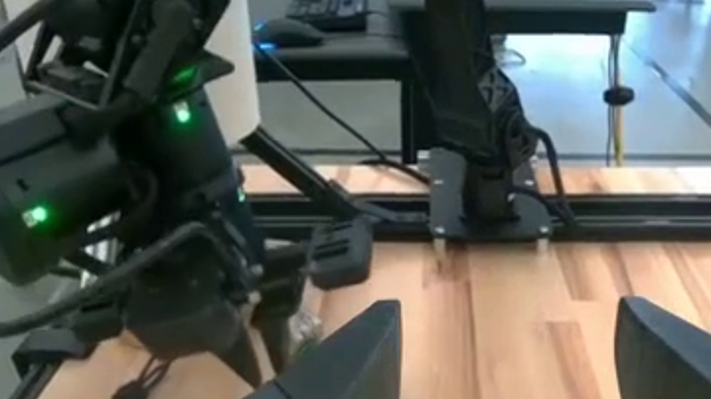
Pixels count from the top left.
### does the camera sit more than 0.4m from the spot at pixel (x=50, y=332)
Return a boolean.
True

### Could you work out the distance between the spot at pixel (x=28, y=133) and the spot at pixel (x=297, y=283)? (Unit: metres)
Approx. 0.160m.

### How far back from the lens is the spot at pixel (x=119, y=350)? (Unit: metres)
Approx. 0.557m.

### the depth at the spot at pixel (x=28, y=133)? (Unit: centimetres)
Approx. 31.0cm.

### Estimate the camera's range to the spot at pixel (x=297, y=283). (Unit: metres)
Approx. 0.394m.

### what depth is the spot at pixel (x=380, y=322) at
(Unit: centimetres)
Approx. 9.3cm.

